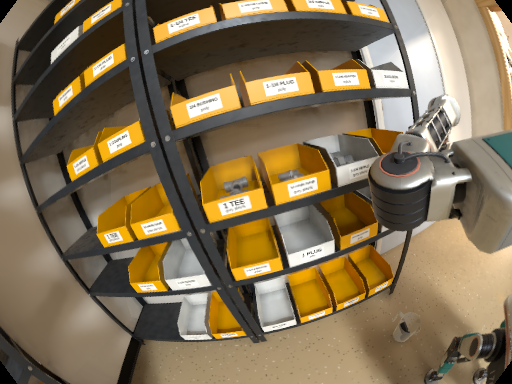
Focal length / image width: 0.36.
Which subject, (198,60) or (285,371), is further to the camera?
(285,371)

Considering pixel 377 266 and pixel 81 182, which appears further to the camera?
pixel 377 266

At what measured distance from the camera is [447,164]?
143mm

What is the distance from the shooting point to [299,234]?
0.751m

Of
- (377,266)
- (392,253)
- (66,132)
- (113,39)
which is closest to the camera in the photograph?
(113,39)

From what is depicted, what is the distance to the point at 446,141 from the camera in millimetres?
287

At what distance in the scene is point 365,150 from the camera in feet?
1.814

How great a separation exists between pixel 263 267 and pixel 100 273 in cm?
100.8

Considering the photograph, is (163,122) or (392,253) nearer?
(163,122)

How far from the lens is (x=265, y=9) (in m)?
0.316

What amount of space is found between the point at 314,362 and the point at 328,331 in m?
0.198

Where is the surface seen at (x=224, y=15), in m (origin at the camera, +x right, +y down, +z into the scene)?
(-0.083, -0.465, 0.323)

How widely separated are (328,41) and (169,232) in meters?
0.882

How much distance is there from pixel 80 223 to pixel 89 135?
53.2cm

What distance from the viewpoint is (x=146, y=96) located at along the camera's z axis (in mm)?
371

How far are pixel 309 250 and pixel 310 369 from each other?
0.674 meters

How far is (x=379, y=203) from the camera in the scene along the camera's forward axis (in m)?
0.209

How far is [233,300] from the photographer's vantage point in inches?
25.86

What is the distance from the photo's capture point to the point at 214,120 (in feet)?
1.364

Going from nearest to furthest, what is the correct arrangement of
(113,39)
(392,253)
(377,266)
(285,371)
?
(113,39) → (285,371) → (377,266) → (392,253)

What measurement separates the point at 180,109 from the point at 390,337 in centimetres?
130.8

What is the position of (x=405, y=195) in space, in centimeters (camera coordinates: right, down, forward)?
(17.4, 0.4, 16.6)

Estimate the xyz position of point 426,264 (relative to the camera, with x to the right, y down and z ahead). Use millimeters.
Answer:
(1194, 508, 826)
